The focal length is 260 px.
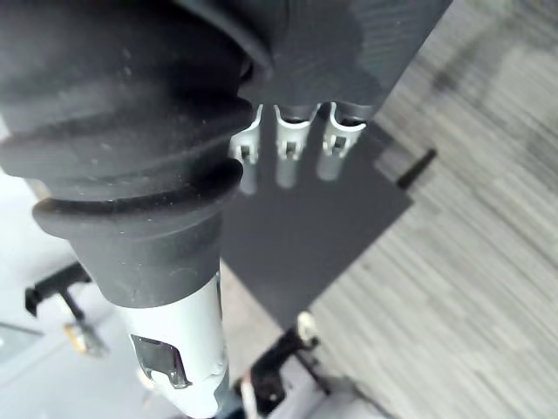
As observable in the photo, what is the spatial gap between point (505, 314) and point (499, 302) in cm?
4.7

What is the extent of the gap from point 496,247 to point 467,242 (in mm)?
64

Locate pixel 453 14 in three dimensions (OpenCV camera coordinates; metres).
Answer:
(0.347, -0.390, 0.491)

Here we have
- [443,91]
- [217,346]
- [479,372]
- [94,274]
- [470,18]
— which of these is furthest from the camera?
[479,372]

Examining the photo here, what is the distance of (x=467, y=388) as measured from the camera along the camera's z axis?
3.479ft

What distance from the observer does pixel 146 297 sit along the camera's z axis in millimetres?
70

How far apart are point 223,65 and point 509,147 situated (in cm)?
70.9

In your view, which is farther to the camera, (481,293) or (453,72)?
(481,293)

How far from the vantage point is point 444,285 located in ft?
2.810

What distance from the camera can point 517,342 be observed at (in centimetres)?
77.2

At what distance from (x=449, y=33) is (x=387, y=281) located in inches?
32.75

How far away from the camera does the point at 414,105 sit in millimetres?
627

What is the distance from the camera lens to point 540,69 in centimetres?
43.8

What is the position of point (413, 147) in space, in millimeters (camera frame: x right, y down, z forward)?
(369, -183, 683)

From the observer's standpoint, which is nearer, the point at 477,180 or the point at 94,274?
the point at 94,274

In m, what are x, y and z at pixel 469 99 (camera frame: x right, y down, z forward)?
(0.413, -0.248, 0.545)

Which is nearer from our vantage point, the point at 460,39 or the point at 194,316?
the point at 194,316

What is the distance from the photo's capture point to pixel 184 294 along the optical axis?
7.3 centimetres

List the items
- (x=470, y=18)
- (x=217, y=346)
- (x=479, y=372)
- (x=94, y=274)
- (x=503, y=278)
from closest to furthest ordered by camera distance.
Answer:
(x=94, y=274) → (x=217, y=346) → (x=470, y=18) → (x=503, y=278) → (x=479, y=372)

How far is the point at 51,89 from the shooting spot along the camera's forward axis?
3.7cm

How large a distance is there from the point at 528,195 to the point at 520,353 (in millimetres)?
563

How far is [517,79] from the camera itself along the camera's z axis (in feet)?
1.545

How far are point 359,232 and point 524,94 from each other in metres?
0.414
